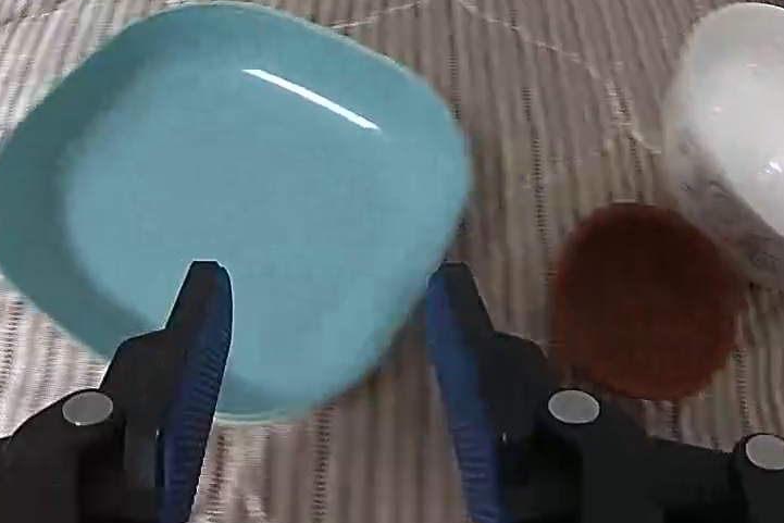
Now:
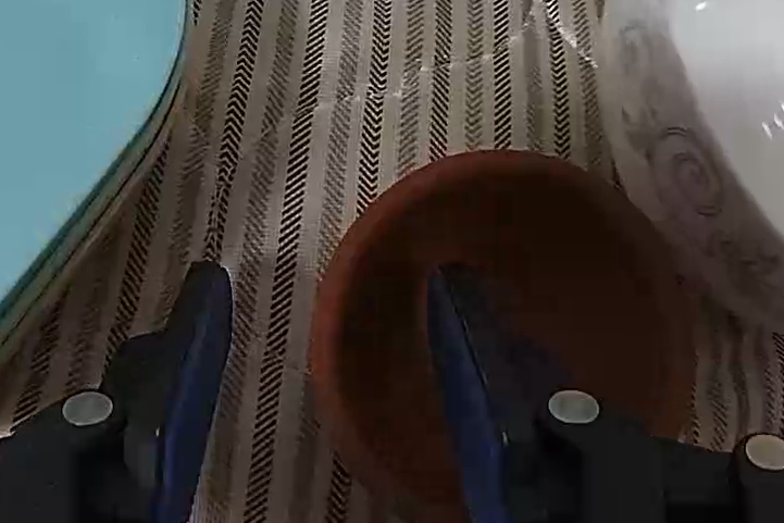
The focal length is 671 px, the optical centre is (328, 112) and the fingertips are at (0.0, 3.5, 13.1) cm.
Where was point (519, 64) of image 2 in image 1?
[613, 157]
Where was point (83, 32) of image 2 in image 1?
[378, 162]
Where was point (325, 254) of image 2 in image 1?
[532, 290]
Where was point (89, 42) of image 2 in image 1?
[384, 169]
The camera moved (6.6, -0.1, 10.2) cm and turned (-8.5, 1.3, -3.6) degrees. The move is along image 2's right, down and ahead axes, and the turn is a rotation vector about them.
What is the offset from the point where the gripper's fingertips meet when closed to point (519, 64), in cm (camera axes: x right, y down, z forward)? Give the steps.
Match in image 1: (613, 157)
Lens distortion: too large to triangulate
Depth by eye ≈ 16.7 cm
Right of the camera = (x - centre x) · depth / focal length = (519 - 328) · 16.7 / 671 = 4.8 cm
Down from the camera = (y - centre y) · depth / focal length = (64 - 112) · 16.7 / 671 = -1.2 cm
From the fingertips = (right, down, depth) - fingertips = (4.8, -1.2, 16.7) - (0.0, 3.5, 13.1) = (4.8, -4.7, 3.6) cm
Between the fingers? no
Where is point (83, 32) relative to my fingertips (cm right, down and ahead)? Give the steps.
Match in image 1: (378, 162)
Lens distortion: small
Without the rotation = (378, 162) rotated by (8.5, -1.3, 3.6) degrees = (363, 65)
Shift in x = 363 - 83 = 280 px
Pixels from centre = 363 - 328 = 35 px
Depth = (focal length · move right - pixels from centre · move ahead) / shift = (671 · 6.6 - 35 · 10.2) / 280 = (4428.6 - 357) / 280 = 4071.6 / 280 = 14.5 cm
Right of the camera ≈ -5.6 cm
Down from the camera ≈ -1.8 cm
From the fingertips = (right, down, depth) - fingertips = (-5.6, -1.8, 14.5) - (0.0, 3.5, 13.1) = (-5.6, -5.3, 1.4) cm
Between the fingers? no
